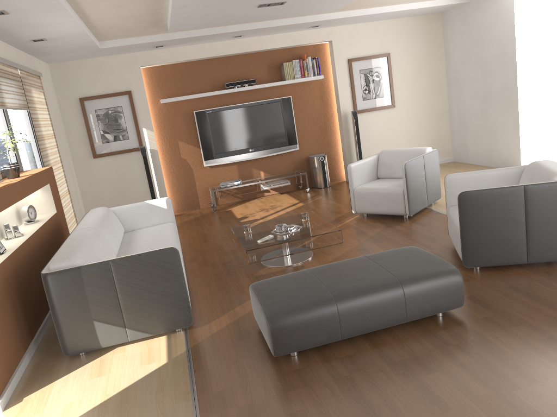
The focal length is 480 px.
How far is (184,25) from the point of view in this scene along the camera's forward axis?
5.52 meters

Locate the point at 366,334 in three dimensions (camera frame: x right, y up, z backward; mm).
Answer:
(559, -804, -3068)

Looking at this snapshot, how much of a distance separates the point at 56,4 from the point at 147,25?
1.93 meters

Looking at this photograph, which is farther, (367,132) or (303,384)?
(367,132)

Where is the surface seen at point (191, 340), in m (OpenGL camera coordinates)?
(-0.61, -0.92, -3.37)

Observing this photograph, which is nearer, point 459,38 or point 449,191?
point 449,191

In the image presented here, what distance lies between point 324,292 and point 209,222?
4062mm

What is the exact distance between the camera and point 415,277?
3013mm

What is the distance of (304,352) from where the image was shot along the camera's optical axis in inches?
117

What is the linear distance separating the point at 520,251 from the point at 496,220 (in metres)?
0.30

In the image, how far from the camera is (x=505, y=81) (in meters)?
6.89

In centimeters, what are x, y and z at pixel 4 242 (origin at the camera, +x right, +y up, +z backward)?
(-228, -28, -401)

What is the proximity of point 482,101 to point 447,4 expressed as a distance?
1.55 metres

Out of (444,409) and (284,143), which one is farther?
(284,143)

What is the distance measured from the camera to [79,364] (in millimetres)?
3272

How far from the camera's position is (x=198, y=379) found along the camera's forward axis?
9.37 ft

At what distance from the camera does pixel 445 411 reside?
7.41 feet

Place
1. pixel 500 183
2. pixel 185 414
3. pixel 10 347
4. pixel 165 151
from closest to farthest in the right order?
pixel 185 414 → pixel 10 347 → pixel 500 183 → pixel 165 151

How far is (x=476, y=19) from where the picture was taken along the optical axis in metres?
7.23

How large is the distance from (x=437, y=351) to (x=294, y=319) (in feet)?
2.74

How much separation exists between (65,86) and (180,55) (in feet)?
5.57

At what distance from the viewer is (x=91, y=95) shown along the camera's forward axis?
6986 mm

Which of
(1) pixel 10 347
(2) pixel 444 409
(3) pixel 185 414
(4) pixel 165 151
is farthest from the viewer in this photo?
(4) pixel 165 151
